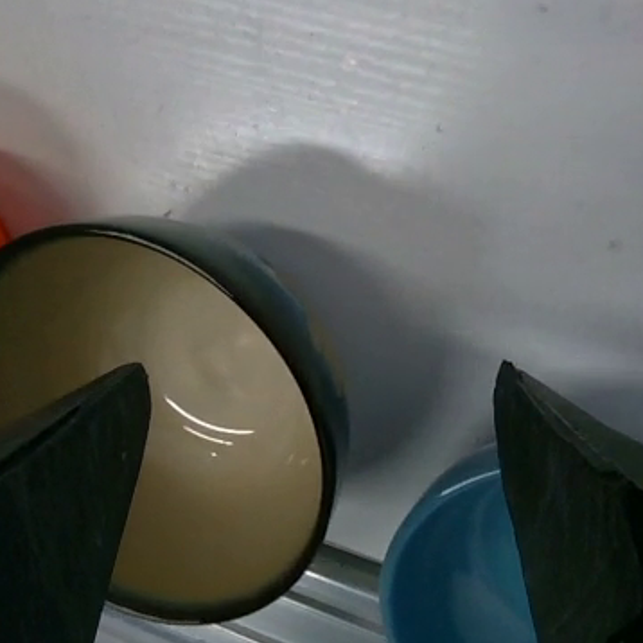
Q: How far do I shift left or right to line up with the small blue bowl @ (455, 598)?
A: Estimate: 4.3 cm to the right.
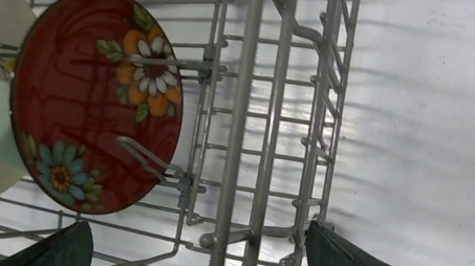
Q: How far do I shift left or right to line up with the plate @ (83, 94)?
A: Estimate: 8.3 cm to the left.
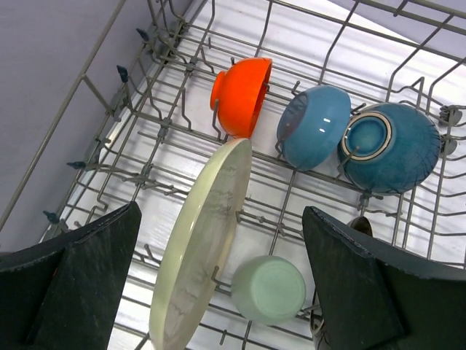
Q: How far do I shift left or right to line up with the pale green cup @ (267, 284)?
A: Estimate: 3.9 cm to the right.
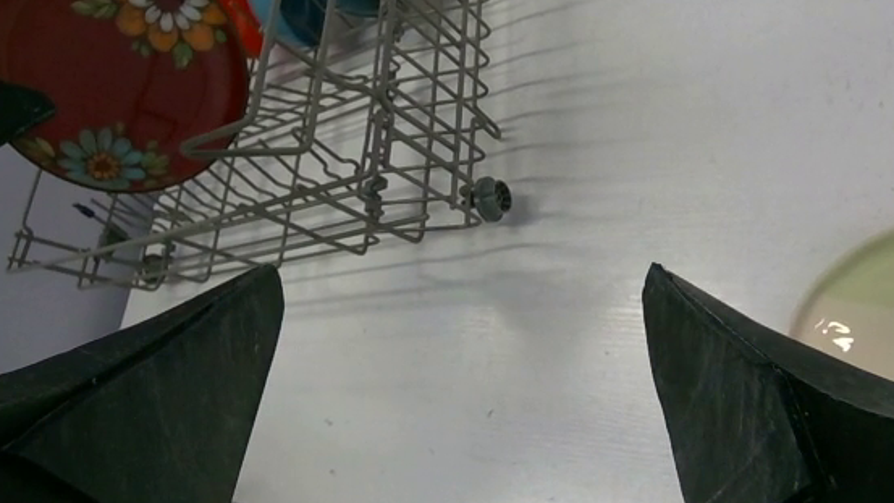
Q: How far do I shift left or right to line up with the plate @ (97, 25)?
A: Estimate: 23.9 cm to the left.
